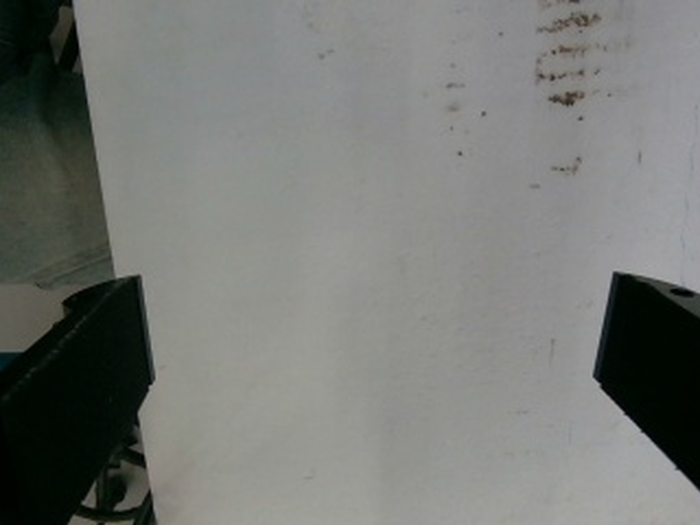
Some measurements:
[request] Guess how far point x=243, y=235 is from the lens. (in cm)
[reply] about 24.9 cm
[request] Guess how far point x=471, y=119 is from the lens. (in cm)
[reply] about 23.6 cm
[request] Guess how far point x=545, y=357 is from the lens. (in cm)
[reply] about 26.7 cm
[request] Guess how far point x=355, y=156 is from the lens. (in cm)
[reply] about 24.0 cm
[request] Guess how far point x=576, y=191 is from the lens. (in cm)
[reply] about 24.5 cm
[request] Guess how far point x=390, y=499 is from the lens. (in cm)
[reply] about 28.9 cm
